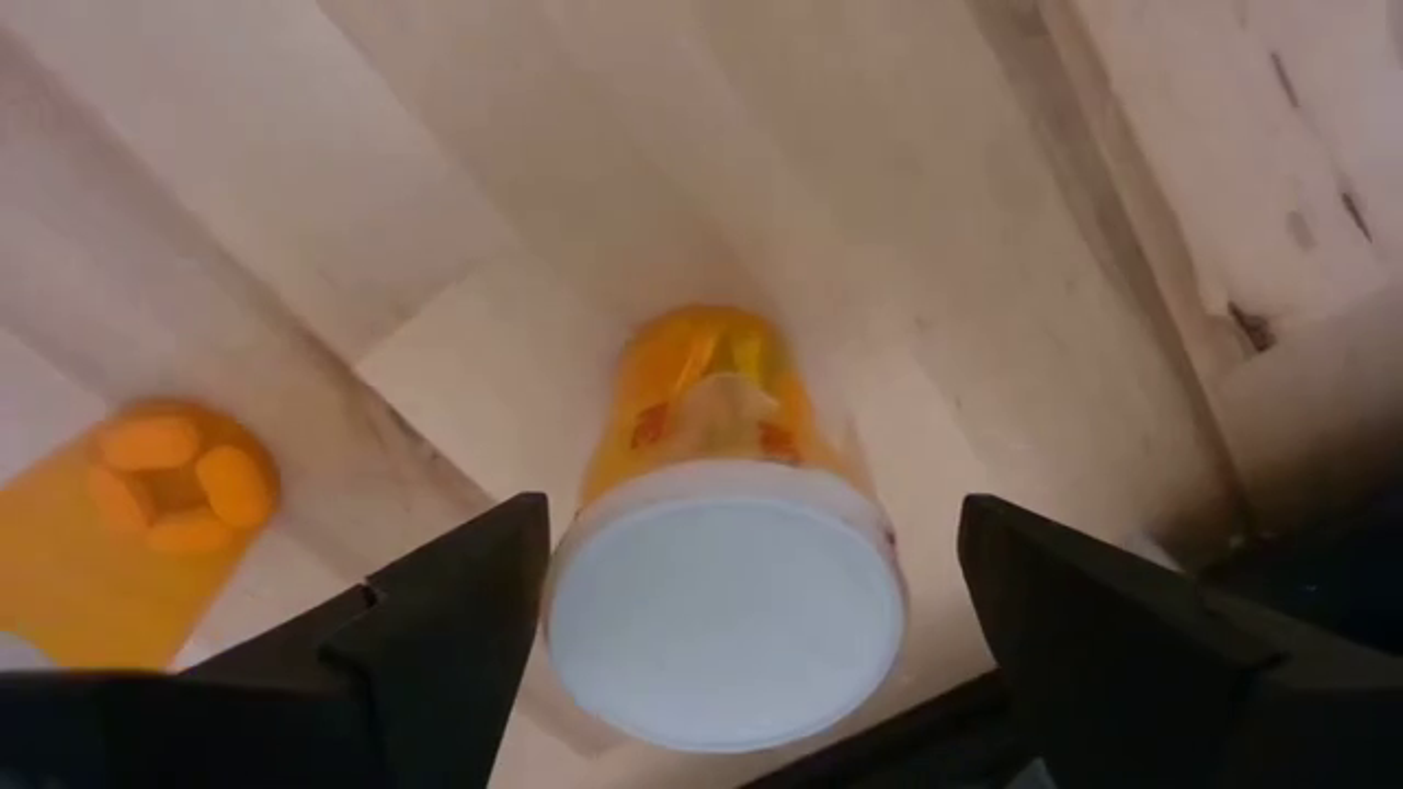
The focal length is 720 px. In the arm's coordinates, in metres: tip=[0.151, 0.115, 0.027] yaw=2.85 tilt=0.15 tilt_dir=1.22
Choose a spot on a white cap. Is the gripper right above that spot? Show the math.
White cap: at (724, 581)
Where the gripper would land: (763, 519)
Offset right in the image ≈ -0.007 m
Offset up in the image ≈ 0.007 m (as if seen from straight overhead; perspective puts the point's pixel below the landing spot)
Image right, in the arm's axes = (cos(yaw), sin(yaw)) = (cos(2.85), sin(2.85)) = (-0.958, 0.287)
Image up, in the arm's axes = (-sin(yaw), cos(yaw)) = (-0.287, -0.958)
Move = offset right × image right + offset up × image up = -0.007 × (-0.958, 0.287) + 0.007 × (-0.287, -0.958) = (0.005, -0.009) m
Goal = tip + move = (0.151, 0.115) + (0.005, -0.009) = (0.156, 0.106) m
Distance to move = √(0.005² + (-0.009)²) = 0.010 m
Lined up (within 0.02 m)? 0.010 < 0.02, so yes
